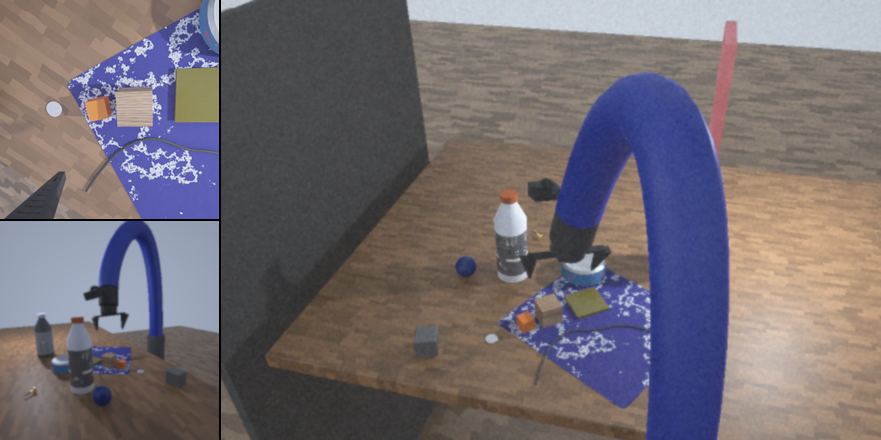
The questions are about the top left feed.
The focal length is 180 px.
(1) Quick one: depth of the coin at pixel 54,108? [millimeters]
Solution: 239 mm
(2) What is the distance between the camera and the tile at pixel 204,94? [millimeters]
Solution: 194 mm
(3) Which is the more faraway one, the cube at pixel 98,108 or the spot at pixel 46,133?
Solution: the spot at pixel 46,133
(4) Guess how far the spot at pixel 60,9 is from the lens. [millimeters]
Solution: 210 mm
